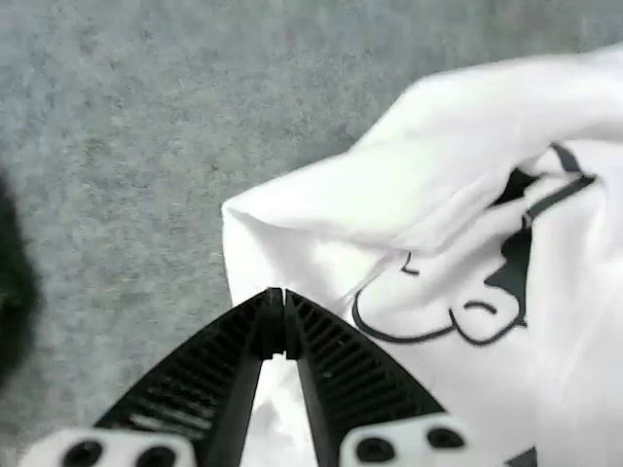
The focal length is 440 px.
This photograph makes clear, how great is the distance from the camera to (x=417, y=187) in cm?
13.8

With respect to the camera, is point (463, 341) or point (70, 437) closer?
point (70, 437)

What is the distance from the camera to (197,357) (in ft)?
0.328

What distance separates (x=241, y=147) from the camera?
183 millimetres

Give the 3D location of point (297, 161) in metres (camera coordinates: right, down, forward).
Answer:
(-0.001, -0.027, 0.177)

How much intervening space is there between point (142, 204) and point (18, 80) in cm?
9.3

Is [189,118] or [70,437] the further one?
[189,118]

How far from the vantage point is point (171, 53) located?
0.194 m

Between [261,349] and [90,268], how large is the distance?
109 mm

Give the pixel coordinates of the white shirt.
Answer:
(466, 233)

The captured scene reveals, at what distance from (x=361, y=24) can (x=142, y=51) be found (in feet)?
0.316

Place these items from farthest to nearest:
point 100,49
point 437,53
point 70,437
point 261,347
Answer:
point 100,49
point 437,53
point 261,347
point 70,437

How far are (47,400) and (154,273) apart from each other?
0.071 metres

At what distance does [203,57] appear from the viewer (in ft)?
0.626

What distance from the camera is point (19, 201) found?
0.201 m

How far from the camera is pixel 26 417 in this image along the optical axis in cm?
18.9

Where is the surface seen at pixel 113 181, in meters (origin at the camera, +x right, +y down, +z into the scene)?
(-0.080, -0.020, 0.192)

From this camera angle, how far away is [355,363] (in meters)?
0.098
